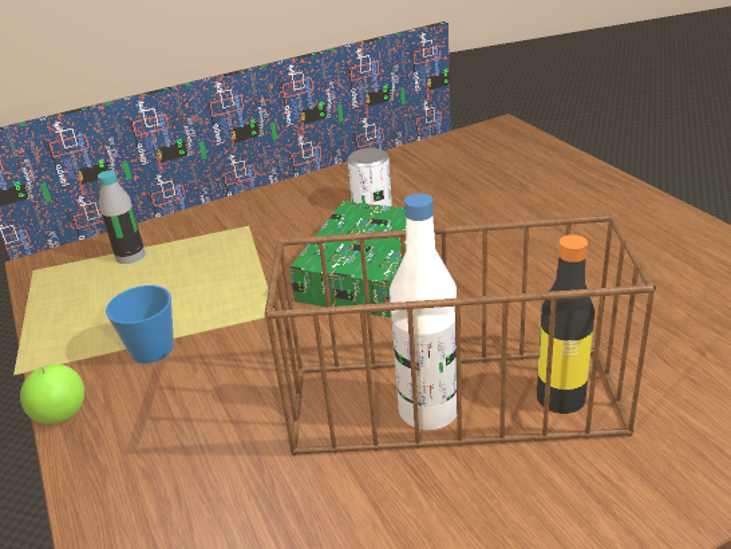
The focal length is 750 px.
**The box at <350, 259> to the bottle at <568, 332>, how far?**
Somewhere around 39.1 cm.

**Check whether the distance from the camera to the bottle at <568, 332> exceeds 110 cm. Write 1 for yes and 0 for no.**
0

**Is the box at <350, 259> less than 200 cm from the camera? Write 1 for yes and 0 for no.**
1

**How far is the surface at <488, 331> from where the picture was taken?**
108.1 cm.

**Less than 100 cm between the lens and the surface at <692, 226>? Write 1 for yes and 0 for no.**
0

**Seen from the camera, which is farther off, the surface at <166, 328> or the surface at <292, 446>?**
The surface at <166, 328> sits farther back.

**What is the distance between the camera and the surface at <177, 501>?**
Looks like 86.9 cm.

